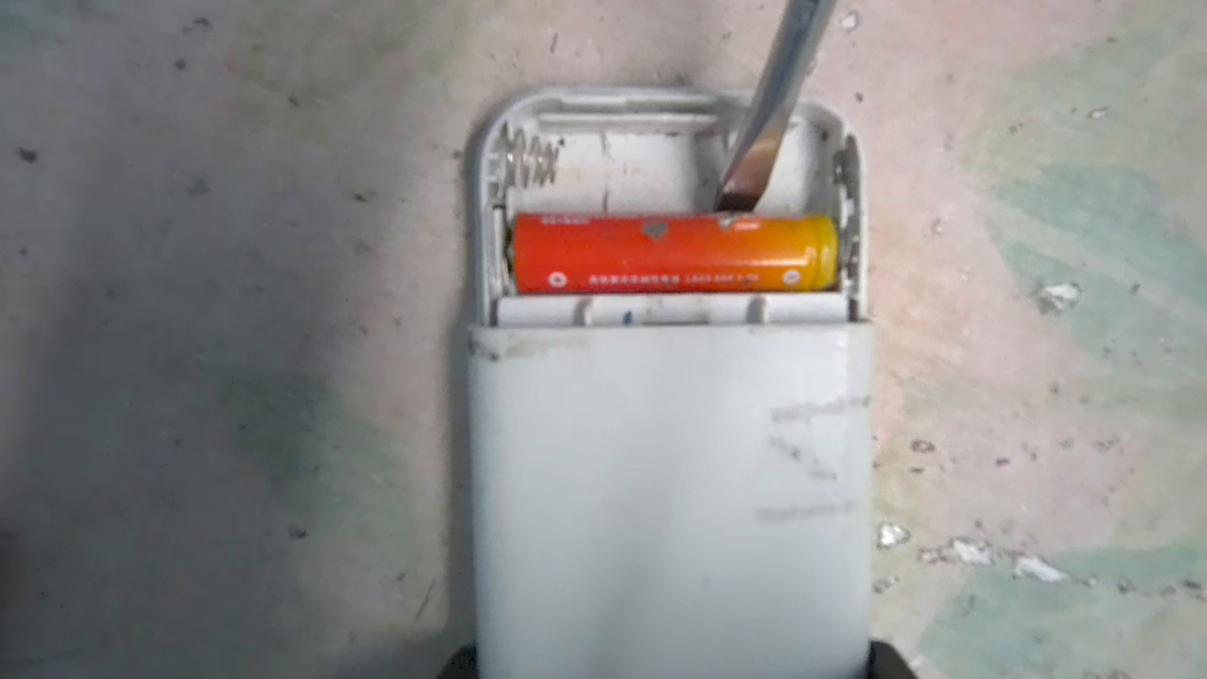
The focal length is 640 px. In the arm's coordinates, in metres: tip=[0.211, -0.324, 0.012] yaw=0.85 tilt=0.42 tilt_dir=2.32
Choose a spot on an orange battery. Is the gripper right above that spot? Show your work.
Orange battery: pixel (570, 253)
Where the gripper would land: (662, 674)
Error right in the image ≈ -0.013 m
Error up in the image ≈ 0.057 m
Image right, in the arm's axes = (cos(yaw), sin(yaw)) = (cos(0.85), sin(0.85)) = (0.660, 0.751)
Image up, in the arm's axes = (-sin(yaw), cos(yaw)) = (-0.751, 0.660)
Move = error right × image right + error up × image up = -0.013 × (0.660, 0.751) + 0.057 × (-0.751, 0.660) = (-0.051, 0.028) m
Target = tip + move = (0.211, -0.324) + (-0.051, 0.028) = (0.160, -0.296) m
Distance to move = √((-0.051)² + 0.028²) = 0.058 m
Lined up (within 0.02 m)? 0.058 ≥ 0.02, so no
